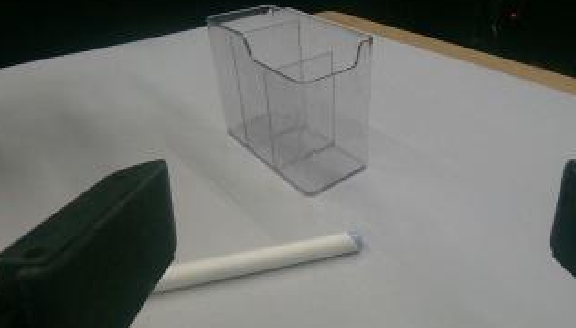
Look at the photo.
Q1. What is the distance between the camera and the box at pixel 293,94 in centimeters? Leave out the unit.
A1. 24.0

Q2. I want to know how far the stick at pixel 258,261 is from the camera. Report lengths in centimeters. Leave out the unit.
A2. 22.7

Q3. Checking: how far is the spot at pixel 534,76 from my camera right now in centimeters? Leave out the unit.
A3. 47.3

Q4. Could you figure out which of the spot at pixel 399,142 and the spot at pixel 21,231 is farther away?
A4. spot at pixel 399,142

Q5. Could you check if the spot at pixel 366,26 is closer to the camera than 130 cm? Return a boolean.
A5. true

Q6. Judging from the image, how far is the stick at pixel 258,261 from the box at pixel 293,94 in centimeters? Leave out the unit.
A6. 9.9

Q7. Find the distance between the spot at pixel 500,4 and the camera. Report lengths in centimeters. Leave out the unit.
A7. 198.4

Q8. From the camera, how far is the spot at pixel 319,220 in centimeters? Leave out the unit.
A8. 26.1

